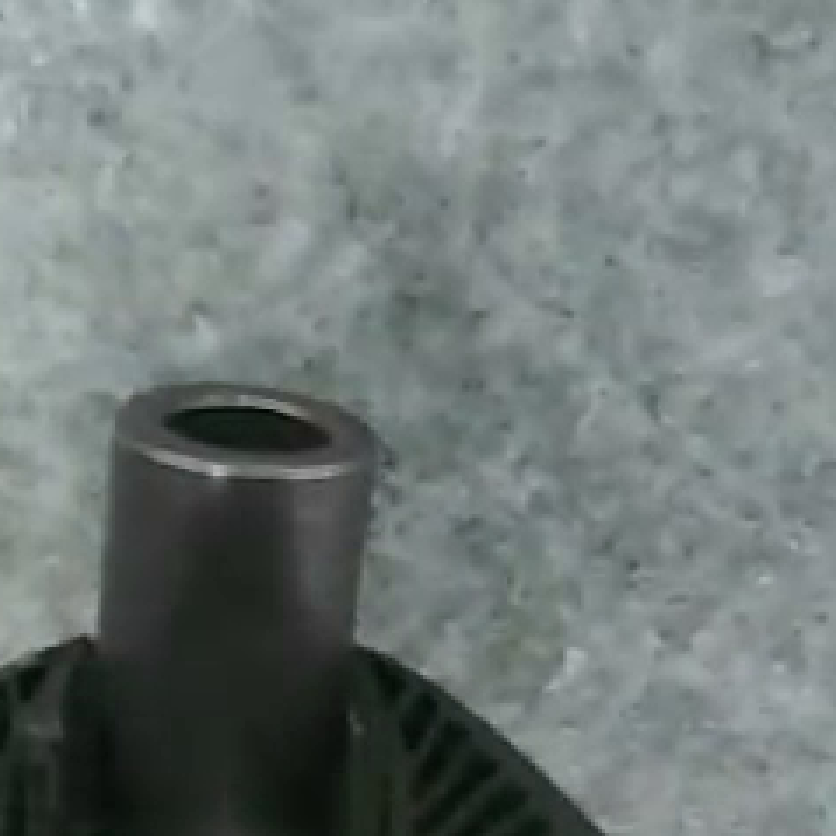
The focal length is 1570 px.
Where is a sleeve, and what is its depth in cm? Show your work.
Pixel: (239, 596)
Edge pixels: (93, 640), (354, 661)
Size in the image = sqrt((354 - 93)**2 + (661 - 640)**2) = 262 px
Real size ~ 2.0 cm
Depth = focal length * real size / size in the image = 1570 * 2.0 / 262 = 12.0 cm
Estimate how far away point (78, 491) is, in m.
0.14
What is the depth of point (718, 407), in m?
0.14
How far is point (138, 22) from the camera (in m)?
0.13
